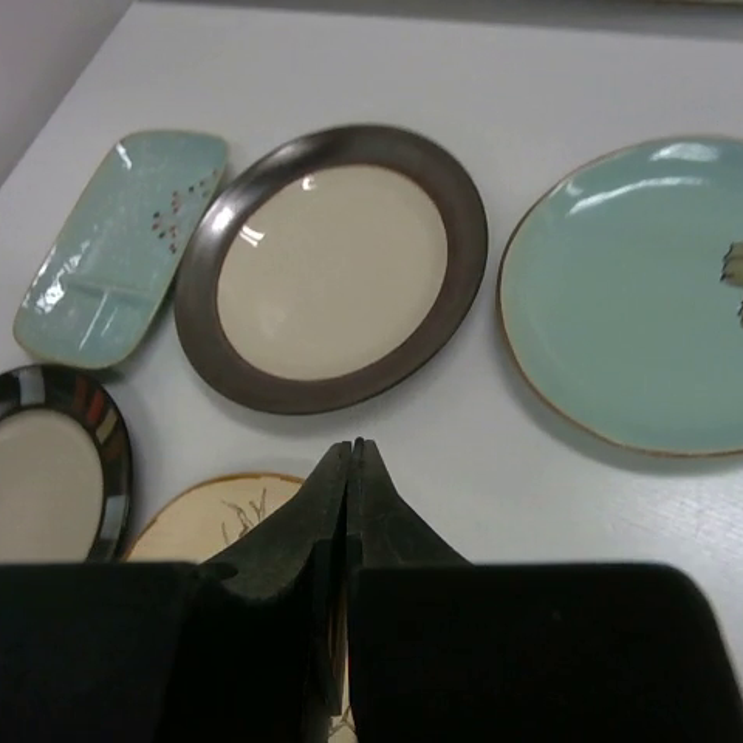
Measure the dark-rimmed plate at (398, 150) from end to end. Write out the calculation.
Real size: about 22.2 cm
Opposite edges: (196, 370), (464, 170)
Size in pixels = sqrt((464 - 196)^2 + (370 - 170)^2) = 334 px
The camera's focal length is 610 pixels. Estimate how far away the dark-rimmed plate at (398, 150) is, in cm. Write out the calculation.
Depth = focal length * real size / size in pixels = 610 * 22.2 / 334 = 40.5 cm
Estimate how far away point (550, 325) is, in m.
0.361
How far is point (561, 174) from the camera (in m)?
0.410
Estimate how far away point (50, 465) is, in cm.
43.6
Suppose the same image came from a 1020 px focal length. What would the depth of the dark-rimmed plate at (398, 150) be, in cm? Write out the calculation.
Depth = focal length * real size / size in pixels = 1020 * 22.2 / 334 = 67.8 cm
